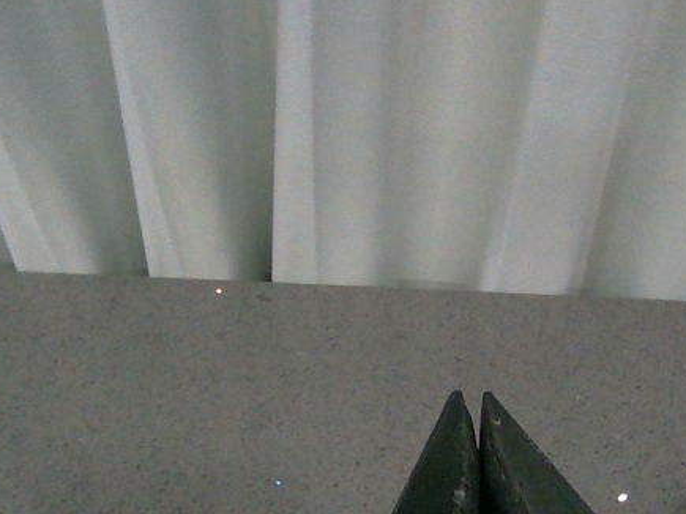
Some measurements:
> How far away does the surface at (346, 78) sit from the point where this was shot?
Around 510 mm.
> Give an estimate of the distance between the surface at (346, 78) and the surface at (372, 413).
About 265 mm, straight-line.
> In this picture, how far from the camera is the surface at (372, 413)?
478 mm, roughly.
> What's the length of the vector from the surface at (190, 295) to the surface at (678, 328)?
About 463 mm apart.
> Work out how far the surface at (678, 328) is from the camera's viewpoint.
It's roughly 551 mm from the lens.
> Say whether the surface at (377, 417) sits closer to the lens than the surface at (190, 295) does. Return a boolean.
true
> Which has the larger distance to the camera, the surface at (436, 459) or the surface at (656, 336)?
The surface at (656, 336) sits farther back.
